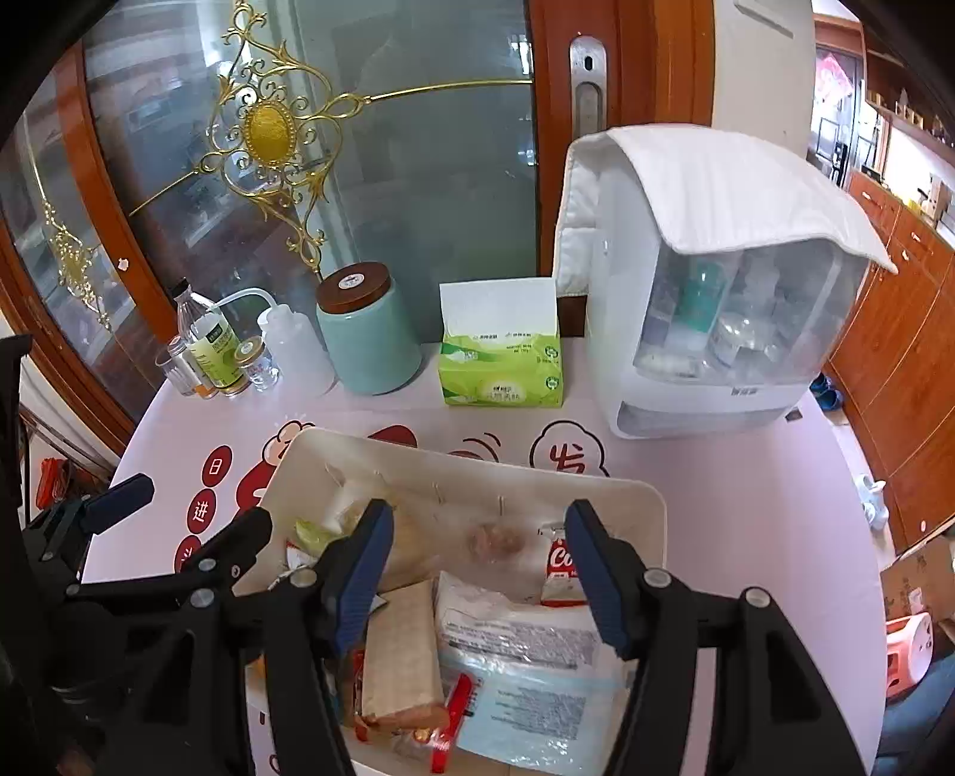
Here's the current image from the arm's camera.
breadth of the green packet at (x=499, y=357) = 0.121 meters.
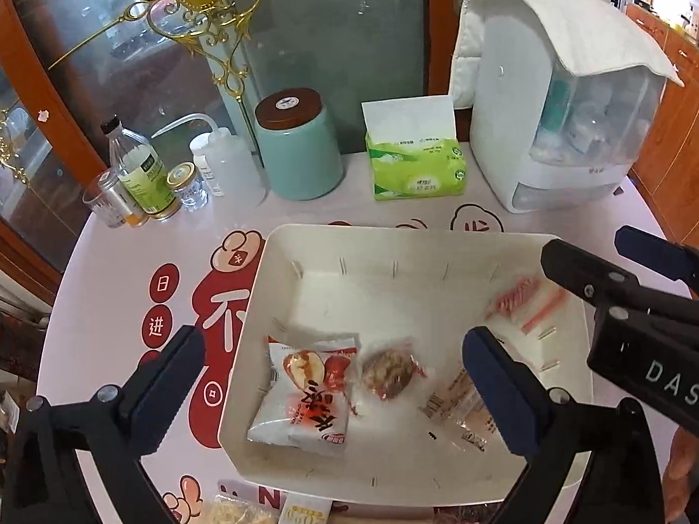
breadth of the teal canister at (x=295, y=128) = 0.096 meters.
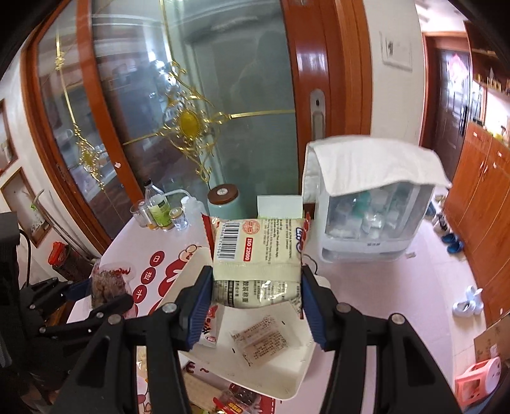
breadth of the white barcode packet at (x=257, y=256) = 0.048 meters.
